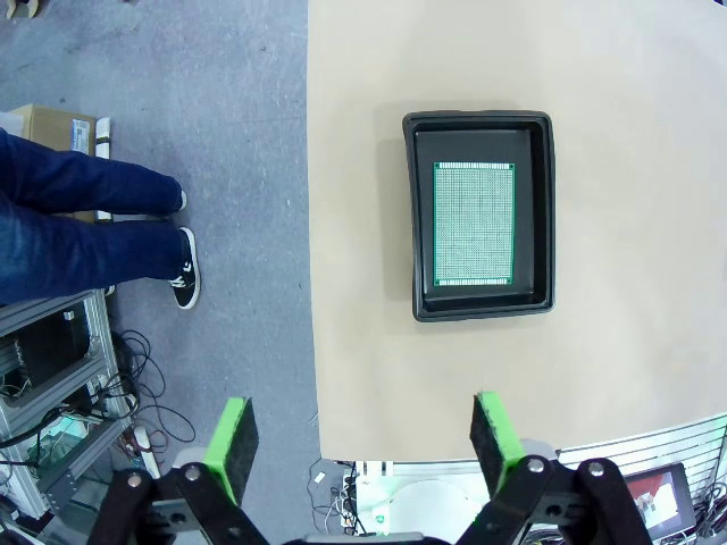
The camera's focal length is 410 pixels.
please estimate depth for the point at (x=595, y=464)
It's roughly 86 mm from the lens.
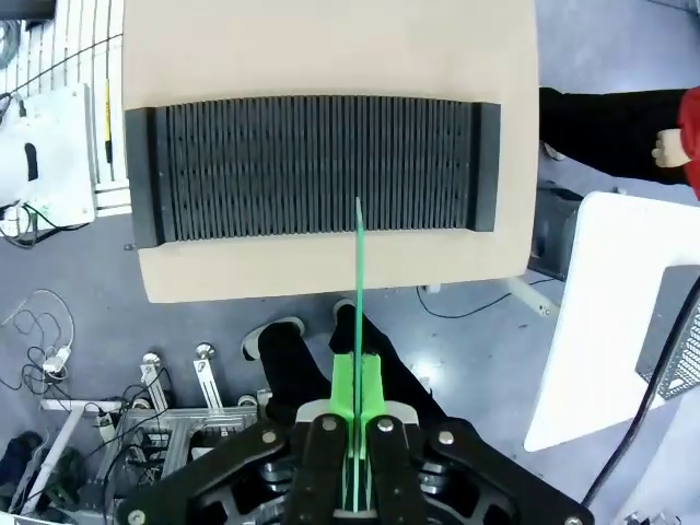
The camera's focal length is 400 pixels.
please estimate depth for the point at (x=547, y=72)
It's roughly 1347 mm from the lens.
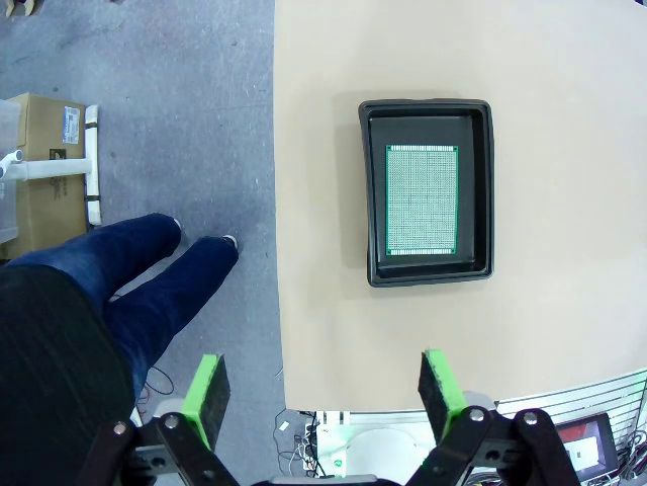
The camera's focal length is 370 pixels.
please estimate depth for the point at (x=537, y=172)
It's roughly 372 mm from the lens.
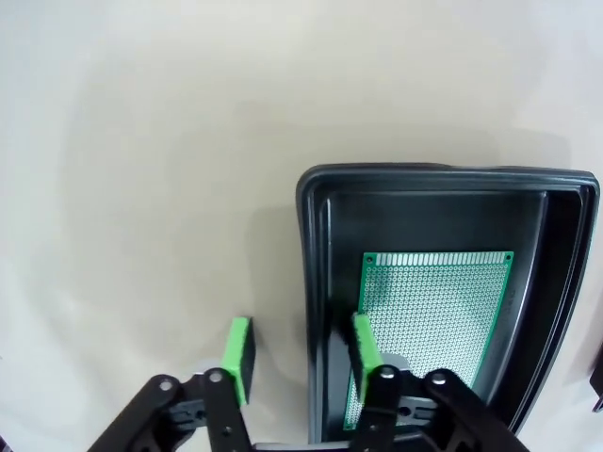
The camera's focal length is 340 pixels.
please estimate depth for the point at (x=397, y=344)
It's roughly 166 mm from the lens.
